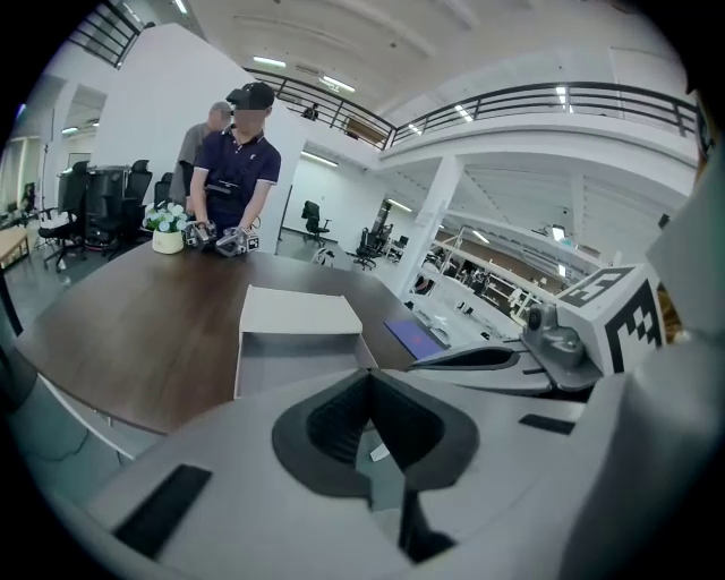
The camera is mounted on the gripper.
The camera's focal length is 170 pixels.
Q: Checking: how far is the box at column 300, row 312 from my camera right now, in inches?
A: 13.9 in.
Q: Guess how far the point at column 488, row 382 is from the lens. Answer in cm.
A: 8.5 cm.
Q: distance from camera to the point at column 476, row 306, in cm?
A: 161.8 cm.
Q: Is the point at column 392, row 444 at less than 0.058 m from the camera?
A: No.
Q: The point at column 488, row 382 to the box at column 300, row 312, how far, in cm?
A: 34.5 cm.
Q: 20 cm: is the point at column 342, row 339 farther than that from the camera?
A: Yes.
